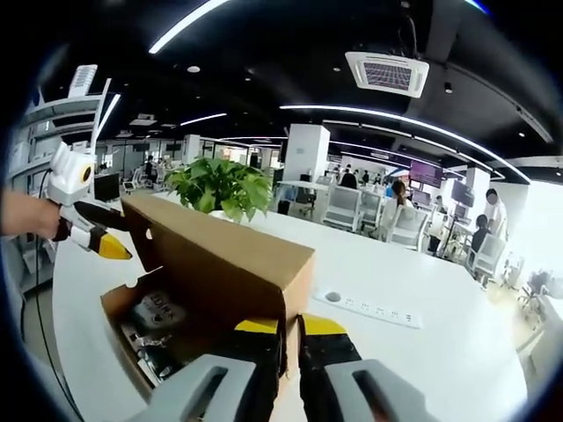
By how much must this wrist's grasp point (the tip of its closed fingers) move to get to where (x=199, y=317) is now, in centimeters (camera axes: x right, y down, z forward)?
(-14.9, 8.4, 10.8)

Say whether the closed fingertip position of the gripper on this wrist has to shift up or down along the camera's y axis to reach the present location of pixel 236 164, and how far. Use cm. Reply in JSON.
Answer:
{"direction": "up", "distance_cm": 25.7}

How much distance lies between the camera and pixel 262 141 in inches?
210.90

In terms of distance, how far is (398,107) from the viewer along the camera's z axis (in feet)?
9.48

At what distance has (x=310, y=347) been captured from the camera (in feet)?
0.22

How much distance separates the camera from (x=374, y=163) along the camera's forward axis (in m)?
5.14

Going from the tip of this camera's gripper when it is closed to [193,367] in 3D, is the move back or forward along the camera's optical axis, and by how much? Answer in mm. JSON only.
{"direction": "back", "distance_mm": 81}

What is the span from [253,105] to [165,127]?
3390mm

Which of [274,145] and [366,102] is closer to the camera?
[366,102]

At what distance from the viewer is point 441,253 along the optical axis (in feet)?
9.70

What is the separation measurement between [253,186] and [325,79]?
133.40 inches

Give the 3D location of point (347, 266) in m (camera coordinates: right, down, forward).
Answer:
(0.198, 0.136, 0.595)

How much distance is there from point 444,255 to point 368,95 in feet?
12.12

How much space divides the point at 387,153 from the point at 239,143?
15.439ft

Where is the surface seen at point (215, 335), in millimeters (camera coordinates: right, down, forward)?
(-102, 153, 213)

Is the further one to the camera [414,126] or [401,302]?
[414,126]

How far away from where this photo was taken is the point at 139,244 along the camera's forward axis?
0.834 ft

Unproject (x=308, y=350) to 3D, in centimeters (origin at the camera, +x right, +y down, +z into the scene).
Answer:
(0.8, 5.1, 6.4)

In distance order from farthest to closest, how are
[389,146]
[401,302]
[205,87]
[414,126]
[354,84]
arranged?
[389,146] > [414,126] > [205,87] > [354,84] > [401,302]

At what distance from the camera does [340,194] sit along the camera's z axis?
2331 millimetres

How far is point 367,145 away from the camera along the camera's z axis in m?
5.10

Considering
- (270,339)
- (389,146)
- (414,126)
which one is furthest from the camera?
(389,146)

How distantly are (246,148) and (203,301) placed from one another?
5.92 m

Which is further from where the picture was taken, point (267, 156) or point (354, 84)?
point (267, 156)

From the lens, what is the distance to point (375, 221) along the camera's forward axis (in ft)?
8.65

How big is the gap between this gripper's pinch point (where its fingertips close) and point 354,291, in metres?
0.39

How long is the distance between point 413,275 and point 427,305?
0.604 feet
